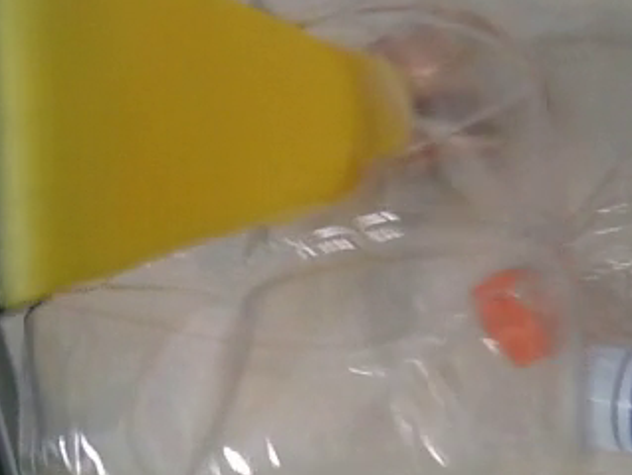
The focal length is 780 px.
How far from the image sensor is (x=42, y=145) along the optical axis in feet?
0.224

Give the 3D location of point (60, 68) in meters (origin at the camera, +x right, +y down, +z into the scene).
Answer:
(-0.023, -0.015, 0.069)

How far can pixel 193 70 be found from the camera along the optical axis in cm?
7.7

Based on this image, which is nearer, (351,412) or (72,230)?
(72,230)

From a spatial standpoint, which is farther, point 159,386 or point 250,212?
point 159,386

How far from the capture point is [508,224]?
30.7cm

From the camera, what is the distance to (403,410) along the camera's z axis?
11.91 inches

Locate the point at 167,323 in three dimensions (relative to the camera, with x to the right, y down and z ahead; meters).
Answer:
(-0.077, 0.045, 0.403)

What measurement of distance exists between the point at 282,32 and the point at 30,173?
31 millimetres

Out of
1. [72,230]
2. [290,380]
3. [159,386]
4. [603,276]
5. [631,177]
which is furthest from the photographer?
[159,386]

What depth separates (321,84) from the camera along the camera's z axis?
0.287 feet

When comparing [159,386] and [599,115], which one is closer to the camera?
[599,115]

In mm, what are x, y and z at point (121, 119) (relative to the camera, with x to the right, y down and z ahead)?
(-18, -11, 73)

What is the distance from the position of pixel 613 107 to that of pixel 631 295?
8.2 centimetres

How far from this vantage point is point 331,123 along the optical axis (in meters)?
0.089

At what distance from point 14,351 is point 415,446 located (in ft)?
1.003

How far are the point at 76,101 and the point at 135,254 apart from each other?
1.5cm

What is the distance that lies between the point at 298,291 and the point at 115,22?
0.945ft

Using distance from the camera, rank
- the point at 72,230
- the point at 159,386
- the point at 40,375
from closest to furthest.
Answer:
the point at 72,230 < the point at 159,386 < the point at 40,375

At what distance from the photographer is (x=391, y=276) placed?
32.7 cm

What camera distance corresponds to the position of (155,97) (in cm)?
7.5

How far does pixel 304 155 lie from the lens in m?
0.087

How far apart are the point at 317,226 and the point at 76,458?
0.180 meters
